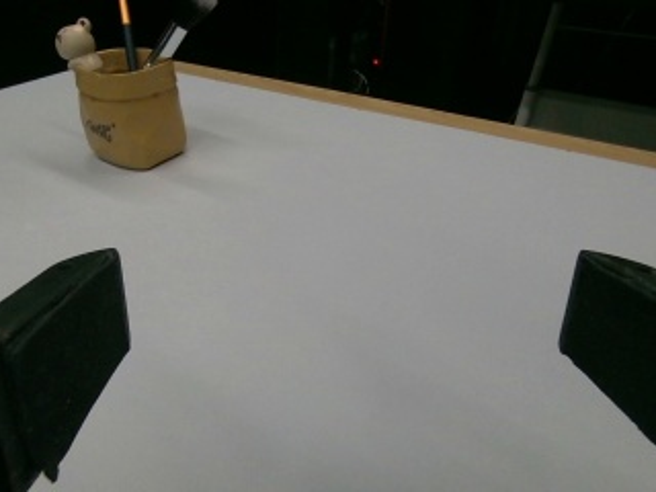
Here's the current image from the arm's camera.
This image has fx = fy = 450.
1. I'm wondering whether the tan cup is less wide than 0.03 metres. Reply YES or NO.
NO
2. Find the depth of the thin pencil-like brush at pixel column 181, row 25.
0.328 metres
